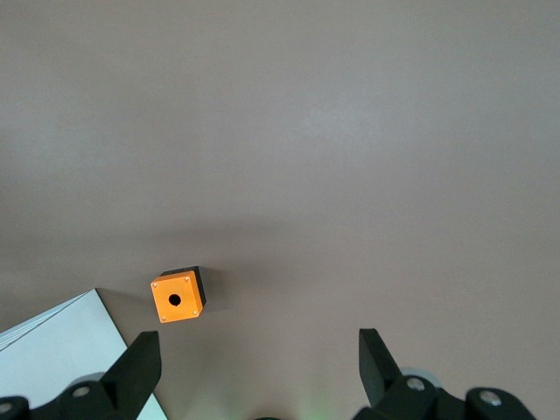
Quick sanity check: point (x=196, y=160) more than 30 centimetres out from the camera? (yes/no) Yes.
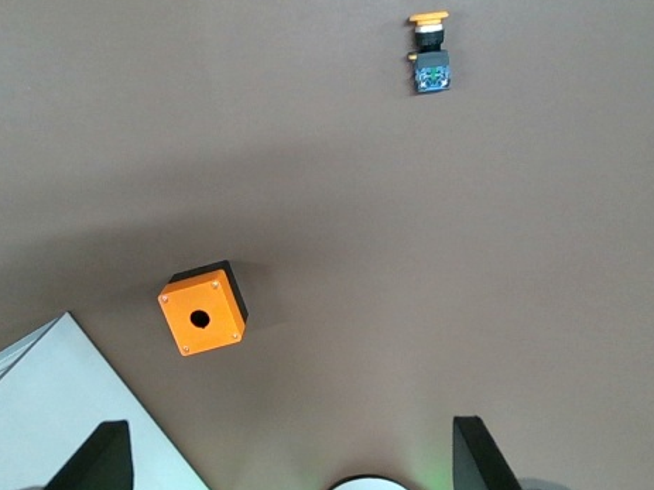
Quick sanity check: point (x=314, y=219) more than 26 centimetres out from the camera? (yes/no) Yes.
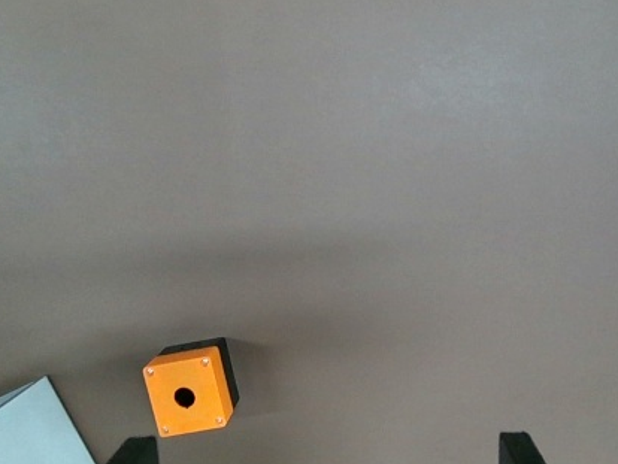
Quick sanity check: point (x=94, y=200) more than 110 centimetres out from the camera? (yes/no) No.
